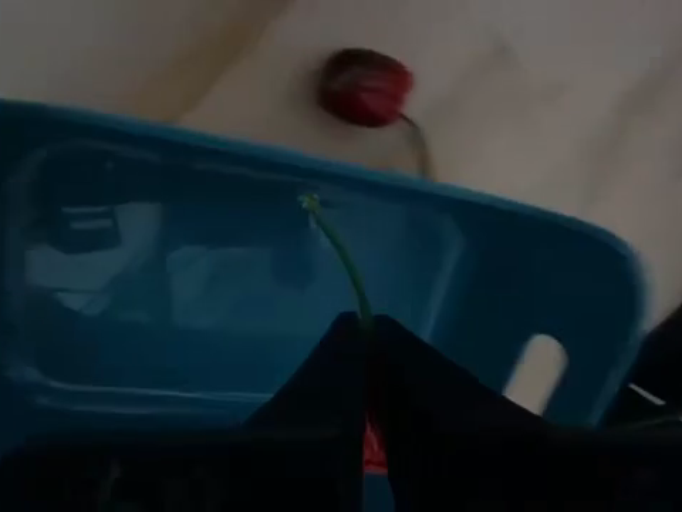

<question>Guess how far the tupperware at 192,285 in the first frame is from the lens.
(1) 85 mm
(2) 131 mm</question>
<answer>2</answer>
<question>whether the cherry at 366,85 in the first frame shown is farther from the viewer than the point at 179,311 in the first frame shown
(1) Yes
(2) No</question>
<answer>2</answer>
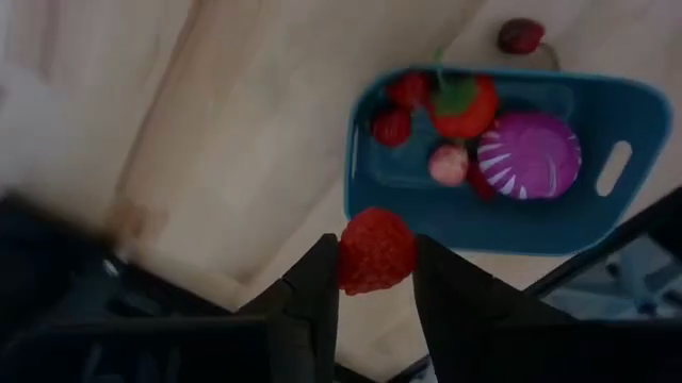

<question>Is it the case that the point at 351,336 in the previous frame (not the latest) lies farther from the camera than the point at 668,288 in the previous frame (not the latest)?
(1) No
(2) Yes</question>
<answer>1</answer>
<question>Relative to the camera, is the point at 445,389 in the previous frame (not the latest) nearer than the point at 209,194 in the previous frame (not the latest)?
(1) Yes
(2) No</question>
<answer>1</answer>
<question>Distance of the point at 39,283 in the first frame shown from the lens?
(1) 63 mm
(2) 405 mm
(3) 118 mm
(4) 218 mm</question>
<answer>3</answer>
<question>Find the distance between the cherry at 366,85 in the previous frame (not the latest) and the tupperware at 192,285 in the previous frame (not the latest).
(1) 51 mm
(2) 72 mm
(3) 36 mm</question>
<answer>2</answer>
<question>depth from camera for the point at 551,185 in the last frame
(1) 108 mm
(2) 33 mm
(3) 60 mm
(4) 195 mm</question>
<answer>4</answer>
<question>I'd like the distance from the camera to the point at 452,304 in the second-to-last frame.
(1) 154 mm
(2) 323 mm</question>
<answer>1</answer>
